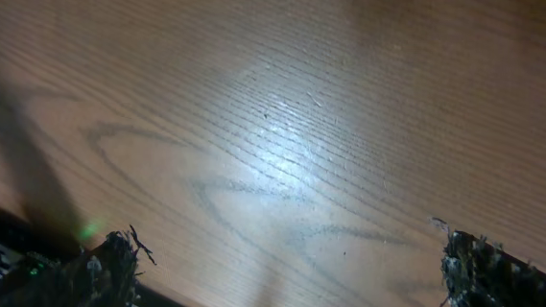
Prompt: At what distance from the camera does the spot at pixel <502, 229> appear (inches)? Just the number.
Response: 8.4

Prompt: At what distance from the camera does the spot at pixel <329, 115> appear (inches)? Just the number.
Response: 8.5

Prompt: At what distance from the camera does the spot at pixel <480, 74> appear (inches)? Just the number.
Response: 7.1

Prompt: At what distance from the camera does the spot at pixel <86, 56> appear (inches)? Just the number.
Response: 10.0

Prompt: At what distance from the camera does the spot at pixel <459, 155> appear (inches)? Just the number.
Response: 7.9

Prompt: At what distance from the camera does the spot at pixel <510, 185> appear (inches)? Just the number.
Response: 7.8

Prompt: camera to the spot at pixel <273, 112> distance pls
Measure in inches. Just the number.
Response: 9.0

